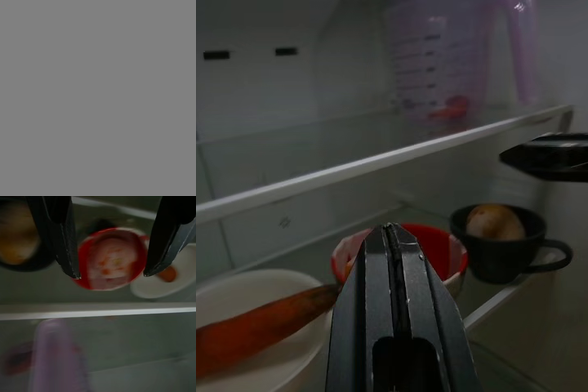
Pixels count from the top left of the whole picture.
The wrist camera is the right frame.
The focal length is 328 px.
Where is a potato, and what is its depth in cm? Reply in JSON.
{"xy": [495, 220], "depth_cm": 35.7}
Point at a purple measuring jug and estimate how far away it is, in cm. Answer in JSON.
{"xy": [452, 64], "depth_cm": 30.0}
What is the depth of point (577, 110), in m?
0.341
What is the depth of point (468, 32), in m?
0.286
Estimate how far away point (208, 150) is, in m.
0.399
